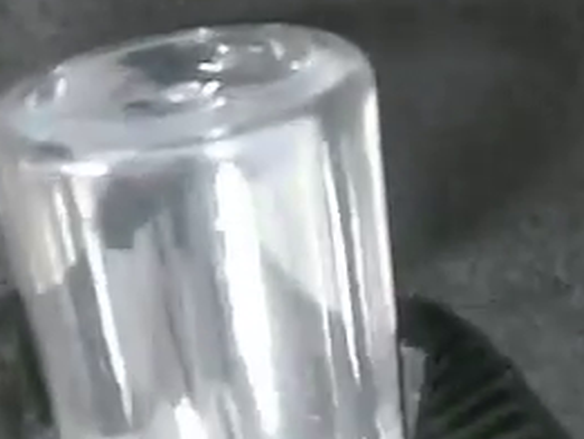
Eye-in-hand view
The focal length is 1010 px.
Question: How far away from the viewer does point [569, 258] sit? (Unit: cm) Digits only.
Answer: 13.6

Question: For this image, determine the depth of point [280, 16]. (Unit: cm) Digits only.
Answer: 12.8

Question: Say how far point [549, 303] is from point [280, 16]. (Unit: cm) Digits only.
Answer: 5.3

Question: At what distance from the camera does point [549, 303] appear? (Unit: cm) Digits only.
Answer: 13.9

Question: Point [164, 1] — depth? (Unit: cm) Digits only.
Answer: 12.9

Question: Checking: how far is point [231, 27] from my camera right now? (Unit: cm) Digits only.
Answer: 12.8

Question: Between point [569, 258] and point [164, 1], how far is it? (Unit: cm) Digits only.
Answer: 6.3

